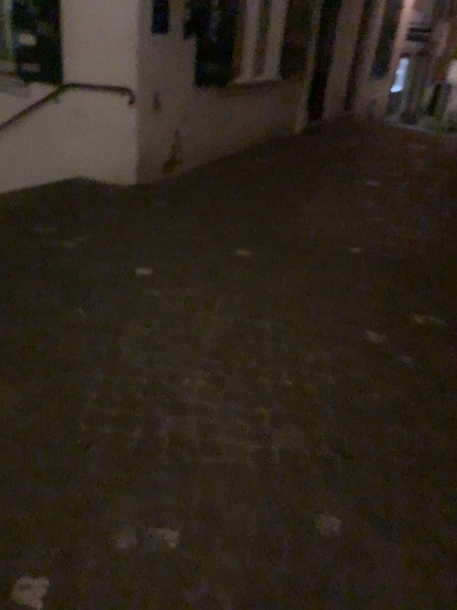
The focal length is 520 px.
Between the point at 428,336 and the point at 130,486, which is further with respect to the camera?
the point at 428,336

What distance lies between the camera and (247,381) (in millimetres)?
2367

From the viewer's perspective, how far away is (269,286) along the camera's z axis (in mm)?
3307

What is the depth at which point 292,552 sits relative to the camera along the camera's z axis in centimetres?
156

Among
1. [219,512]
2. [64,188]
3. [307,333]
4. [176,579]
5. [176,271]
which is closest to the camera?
[176,579]

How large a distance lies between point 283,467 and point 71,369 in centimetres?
104

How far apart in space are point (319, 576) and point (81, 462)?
2.91 feet

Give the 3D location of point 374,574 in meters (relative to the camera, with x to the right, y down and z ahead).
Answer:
(0.43, 0.81, 1.53)

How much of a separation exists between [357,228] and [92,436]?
333cm

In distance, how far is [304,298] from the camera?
126 inches

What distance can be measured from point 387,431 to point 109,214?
9.59ft

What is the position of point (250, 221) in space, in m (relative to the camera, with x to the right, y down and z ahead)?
(0.19, -0.66, 4.42)

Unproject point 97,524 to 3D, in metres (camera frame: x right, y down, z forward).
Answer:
(-0.40, 0.70, 1.60)

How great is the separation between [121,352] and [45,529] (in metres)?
1.00

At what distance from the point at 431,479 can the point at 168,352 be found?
126cm

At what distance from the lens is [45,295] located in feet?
9.59

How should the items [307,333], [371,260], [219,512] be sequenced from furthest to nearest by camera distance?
[371,260] > [307,333] > [219,512]

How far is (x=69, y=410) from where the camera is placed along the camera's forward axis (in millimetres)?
2082

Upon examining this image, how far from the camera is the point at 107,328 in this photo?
2.64 meters

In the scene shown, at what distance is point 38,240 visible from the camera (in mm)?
3664

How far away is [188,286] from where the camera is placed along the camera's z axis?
3176 mm
